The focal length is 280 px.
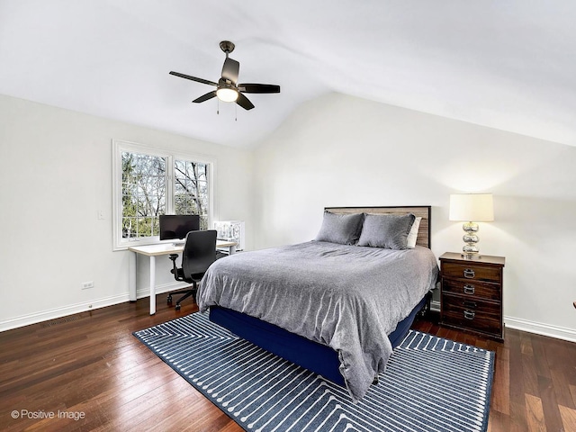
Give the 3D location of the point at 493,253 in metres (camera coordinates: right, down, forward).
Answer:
(2.24, 0.41, 3.01)

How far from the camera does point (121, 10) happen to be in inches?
91.8

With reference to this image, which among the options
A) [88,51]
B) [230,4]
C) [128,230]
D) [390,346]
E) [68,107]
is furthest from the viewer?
[128,230]

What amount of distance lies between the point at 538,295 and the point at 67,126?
212 inches

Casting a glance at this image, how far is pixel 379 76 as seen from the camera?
250 cm

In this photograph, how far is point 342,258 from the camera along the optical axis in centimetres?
252

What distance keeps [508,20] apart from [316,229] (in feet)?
11.5

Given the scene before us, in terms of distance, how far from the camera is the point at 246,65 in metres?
3.25

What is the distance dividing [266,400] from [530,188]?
10.2 ft

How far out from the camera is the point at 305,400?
1.76 meters

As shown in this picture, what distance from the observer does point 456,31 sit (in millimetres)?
1336

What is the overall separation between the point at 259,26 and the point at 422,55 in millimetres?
1389

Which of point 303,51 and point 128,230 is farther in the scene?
point 128,230

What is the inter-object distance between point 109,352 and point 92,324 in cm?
81

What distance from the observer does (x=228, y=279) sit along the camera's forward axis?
2.34 metres

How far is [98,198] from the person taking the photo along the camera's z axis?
3459mm

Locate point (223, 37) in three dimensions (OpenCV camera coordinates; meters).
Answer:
(-0.61, -1.70, 2.63)

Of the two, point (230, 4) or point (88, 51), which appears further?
point (88, 51)

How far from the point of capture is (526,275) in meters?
2.83

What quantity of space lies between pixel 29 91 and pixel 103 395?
304 centimetres

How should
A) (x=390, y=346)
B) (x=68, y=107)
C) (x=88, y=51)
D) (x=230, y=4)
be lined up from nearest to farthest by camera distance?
(x=390, y=346), (x=230, y=4), (x=88, y=51), (x=68, y=107)

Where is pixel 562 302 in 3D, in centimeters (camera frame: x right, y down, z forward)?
(264, 83, 266)

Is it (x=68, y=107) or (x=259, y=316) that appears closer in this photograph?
(x=259, y=316)
